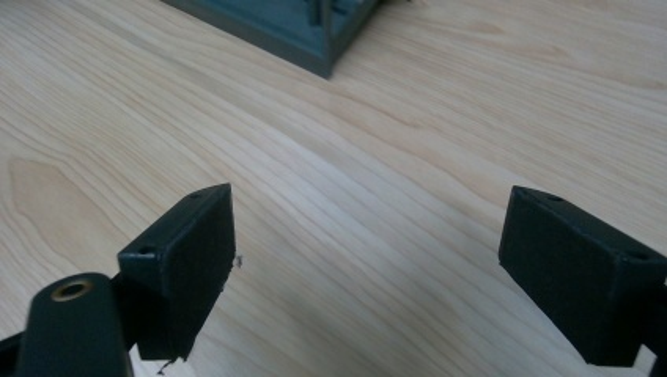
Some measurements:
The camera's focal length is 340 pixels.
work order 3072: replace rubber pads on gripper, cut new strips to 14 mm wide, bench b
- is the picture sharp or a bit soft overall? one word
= soft
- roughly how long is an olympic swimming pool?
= an olympic swimming pool is 50 metres long.
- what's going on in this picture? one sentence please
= a close view of a light wood-grain surface, with two dark gripper jaws at the sides and part of a dark grey-green object with a frame at the top edge.
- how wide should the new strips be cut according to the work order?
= 14 mm wide
- what is distance of the point at (301,25) to the camera
(Unit: m) Number only.
= 0.184
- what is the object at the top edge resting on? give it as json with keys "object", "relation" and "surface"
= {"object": "dark grey-green framed object", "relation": "on", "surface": "light wood-grain surface"}
